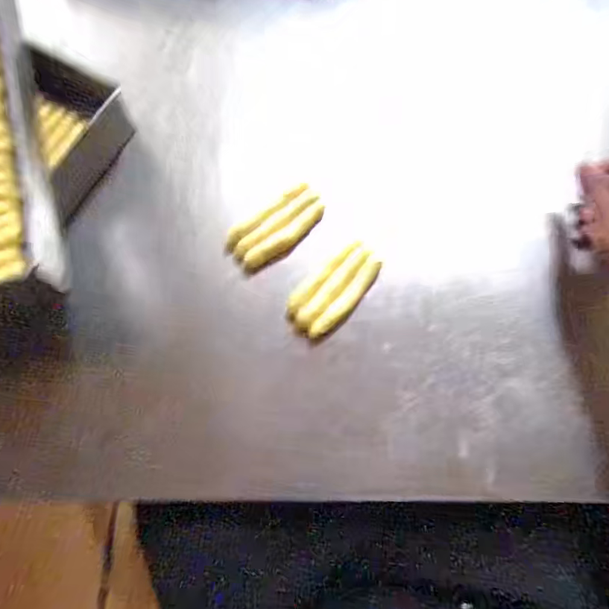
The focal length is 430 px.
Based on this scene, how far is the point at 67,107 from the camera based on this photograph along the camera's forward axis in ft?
1.540

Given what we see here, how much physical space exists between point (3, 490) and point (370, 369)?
0.347 m

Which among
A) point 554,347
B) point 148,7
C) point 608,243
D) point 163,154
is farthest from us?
point 148,7

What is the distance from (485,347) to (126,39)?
53.7 centimetres

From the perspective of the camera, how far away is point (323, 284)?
41.7 centimetres

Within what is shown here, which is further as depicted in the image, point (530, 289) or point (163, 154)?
point (163, 154)

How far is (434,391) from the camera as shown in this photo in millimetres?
402

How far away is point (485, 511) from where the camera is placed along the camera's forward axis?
369 millimetres

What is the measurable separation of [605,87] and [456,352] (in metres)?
0.412

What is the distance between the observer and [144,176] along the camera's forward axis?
463mm

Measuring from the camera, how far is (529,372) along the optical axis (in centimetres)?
40.1

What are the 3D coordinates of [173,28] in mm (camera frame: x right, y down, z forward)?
(-162, -343, 532)

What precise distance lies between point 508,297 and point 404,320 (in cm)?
10.5

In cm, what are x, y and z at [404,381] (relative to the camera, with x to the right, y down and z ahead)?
(9.5, 7.3, 40.5)

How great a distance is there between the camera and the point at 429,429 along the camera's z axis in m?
0.391

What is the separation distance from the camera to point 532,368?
40.2 cm

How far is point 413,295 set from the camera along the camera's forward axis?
426mm

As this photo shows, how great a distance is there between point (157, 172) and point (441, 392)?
37.0cm

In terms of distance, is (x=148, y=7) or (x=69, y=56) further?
(x=148, y=7)

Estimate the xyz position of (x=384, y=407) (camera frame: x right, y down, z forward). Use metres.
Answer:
(0.075, 0.096, 0.399)

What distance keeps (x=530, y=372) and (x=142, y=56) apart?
547 mm

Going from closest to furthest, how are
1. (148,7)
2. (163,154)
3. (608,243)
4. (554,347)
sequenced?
(608,243) → (554,347) → (163,154) → (148,7)

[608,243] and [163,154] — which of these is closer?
[608,243]
